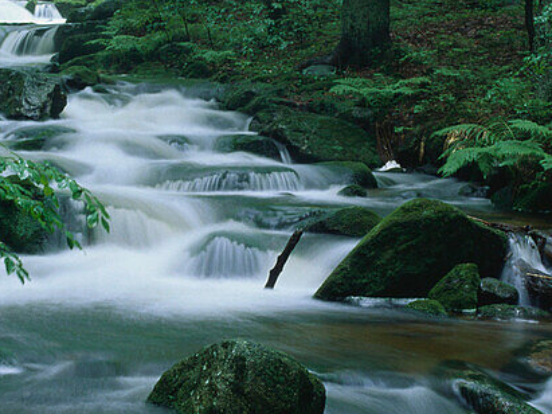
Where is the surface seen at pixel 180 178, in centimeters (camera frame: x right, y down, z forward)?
(-145, -44, 1379)

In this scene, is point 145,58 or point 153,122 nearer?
point 153,122

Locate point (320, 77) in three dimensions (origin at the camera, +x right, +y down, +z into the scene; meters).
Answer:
(0.79, -2.36, 16.83)

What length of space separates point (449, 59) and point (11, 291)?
9516 millimetres

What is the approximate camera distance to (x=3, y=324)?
8387 millimetres

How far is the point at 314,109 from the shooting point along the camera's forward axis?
16.2 metres

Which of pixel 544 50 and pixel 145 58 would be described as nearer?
pixel 544 50

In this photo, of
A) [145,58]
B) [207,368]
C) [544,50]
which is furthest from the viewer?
[145,58]

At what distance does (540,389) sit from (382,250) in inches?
107

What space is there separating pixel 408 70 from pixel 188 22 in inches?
288

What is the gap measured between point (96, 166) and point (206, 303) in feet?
16.5

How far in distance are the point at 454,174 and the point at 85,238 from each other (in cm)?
559

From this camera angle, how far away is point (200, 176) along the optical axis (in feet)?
45.1

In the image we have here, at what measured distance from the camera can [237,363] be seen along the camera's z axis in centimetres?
596

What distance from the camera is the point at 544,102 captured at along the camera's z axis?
41.4 ft

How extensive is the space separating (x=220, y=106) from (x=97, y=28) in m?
6.64

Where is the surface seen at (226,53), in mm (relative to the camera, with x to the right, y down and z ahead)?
(-1050, -3202, 19063)

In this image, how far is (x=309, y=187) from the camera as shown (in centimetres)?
1371

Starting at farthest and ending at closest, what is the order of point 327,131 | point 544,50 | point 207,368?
1. point 327,131
2. point 544,50
3. point 207,368

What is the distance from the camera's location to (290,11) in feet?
62.9

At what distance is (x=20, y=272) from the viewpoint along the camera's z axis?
3985 millimetres

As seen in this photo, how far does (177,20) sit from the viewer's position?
840 inches
